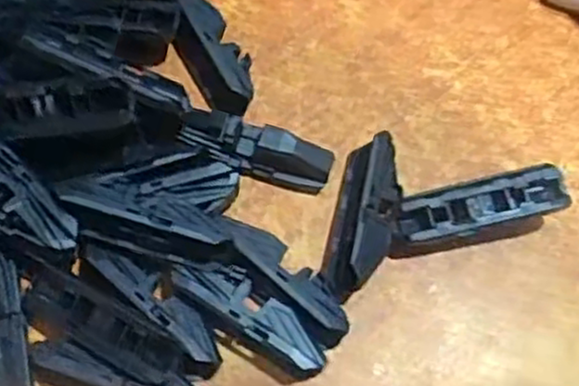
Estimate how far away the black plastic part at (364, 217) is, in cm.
31.7
